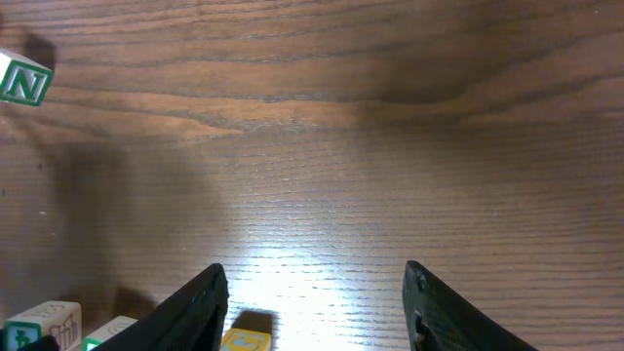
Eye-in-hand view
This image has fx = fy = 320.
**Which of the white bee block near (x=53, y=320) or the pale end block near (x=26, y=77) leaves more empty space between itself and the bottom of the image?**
The pale end block.

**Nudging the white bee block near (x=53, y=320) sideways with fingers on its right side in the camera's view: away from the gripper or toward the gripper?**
Away from the gripper.

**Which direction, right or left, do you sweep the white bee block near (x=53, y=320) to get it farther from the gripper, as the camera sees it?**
Left.

